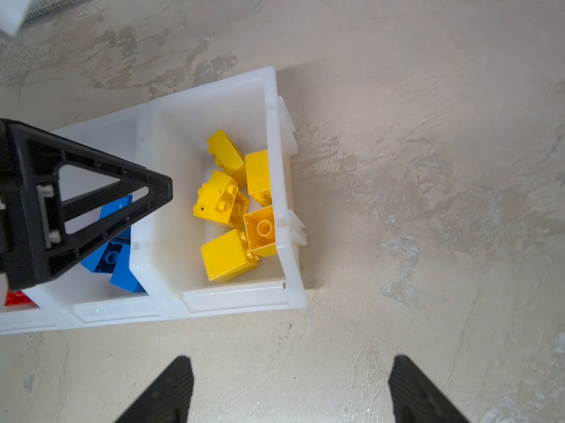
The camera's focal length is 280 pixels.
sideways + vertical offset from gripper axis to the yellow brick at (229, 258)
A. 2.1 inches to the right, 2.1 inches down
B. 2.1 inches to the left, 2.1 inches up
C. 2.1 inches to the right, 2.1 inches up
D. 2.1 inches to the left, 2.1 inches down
D
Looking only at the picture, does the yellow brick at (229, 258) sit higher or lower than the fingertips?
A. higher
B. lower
A
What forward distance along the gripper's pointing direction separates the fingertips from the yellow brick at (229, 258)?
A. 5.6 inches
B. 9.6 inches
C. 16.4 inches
A
